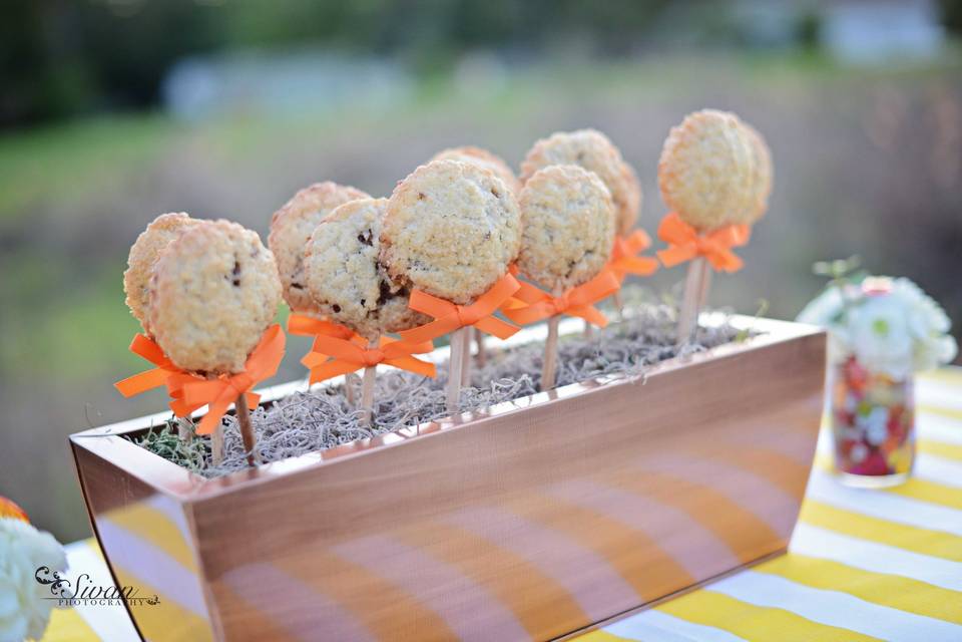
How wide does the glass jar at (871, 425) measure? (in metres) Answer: roughly 0.05 m
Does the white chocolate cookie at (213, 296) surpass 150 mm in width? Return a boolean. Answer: False
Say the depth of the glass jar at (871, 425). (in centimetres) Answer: About 94 cm.
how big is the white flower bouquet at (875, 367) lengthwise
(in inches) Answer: I'd put the white flower bouquet at (875, 367) at 5 in.
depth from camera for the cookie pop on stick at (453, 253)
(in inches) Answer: Roughly 29 in.
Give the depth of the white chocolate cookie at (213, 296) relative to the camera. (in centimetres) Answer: Close to 69 cm.
